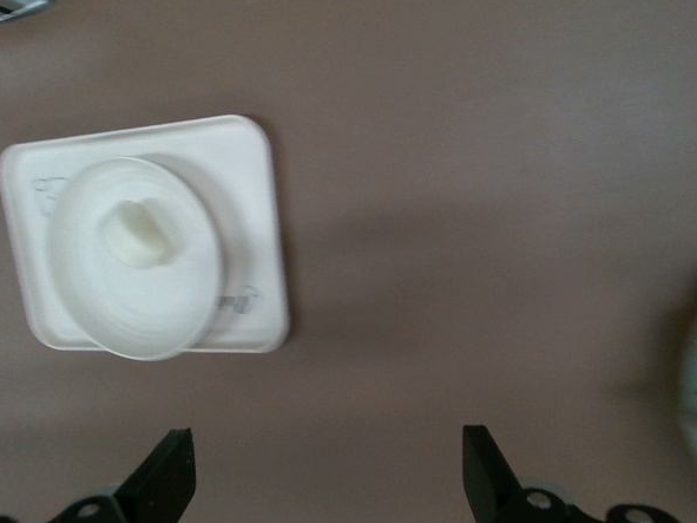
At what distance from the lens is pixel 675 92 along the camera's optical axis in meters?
0.317

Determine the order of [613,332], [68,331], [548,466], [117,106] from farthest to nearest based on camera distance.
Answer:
[68,331], [117,106], [548,466], [613,332]

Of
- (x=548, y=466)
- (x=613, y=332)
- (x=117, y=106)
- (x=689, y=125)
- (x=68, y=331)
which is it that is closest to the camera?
(x=689, y=125)

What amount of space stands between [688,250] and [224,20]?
0.417 metres

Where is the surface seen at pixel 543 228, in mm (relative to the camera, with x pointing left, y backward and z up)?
(-154, -357, 26)

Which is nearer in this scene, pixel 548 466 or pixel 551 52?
pixel 551 52

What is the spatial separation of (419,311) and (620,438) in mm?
198

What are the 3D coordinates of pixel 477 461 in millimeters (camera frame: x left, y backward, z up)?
(-36, -126, -56)

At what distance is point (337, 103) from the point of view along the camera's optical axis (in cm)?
38.3

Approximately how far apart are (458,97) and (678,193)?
0.178 m

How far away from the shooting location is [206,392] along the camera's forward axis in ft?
1.548

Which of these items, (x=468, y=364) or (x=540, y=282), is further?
(x=468, y=364)

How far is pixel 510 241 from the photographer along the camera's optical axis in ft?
1.200

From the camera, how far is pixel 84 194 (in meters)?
0.461

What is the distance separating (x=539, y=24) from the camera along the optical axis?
332 mm

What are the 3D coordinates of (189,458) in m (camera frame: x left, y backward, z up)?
(0.051, -0.147, -0.064)

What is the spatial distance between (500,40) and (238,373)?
0.376m

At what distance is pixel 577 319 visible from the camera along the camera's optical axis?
0.363m

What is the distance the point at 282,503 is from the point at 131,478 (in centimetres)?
40.6

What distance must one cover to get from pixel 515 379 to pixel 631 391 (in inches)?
3.54

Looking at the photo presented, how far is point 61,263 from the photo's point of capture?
48.0 centimetres

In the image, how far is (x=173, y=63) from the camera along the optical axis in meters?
0.415

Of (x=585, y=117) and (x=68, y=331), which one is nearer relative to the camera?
(x=585, y=117)
